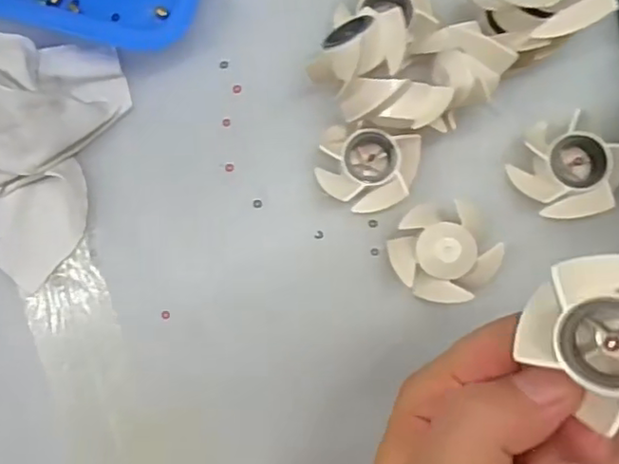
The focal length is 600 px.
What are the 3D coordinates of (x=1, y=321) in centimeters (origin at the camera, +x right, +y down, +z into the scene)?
(-15.1, 4.4, 27.3)

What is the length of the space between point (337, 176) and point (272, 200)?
0.105ft

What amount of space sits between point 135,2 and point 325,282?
6.53 inches

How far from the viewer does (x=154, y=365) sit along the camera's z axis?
0.282 meters

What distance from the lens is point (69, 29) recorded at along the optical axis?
0.278 m

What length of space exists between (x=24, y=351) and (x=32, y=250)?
0.049 meters

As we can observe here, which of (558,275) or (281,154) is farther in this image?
(281,154)

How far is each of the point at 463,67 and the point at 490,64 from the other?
1.0 centimetres

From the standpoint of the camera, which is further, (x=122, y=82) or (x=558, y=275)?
(x=122, y=82)

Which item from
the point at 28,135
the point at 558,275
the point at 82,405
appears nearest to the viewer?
the point at 558,275

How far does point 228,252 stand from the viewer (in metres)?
0.290

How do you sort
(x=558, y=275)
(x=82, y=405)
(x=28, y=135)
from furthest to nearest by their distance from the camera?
(x=82, y=405) → (x=28, y=135) → (x=558, y=275)

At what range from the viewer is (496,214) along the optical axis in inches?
11.60

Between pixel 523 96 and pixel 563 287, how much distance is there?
14.9 cm

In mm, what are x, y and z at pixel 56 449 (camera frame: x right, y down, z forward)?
(-118, 102, 266)

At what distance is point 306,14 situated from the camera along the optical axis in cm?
29.5

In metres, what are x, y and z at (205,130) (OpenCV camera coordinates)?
(-0.052, -0.050, 0.290)

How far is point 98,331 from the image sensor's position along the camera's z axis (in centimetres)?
27.8

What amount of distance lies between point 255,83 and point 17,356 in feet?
0.578

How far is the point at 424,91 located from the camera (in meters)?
0.269

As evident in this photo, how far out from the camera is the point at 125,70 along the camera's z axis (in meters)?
0.284

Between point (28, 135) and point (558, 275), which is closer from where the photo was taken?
point (558, 275)

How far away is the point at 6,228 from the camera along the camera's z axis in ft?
0.898
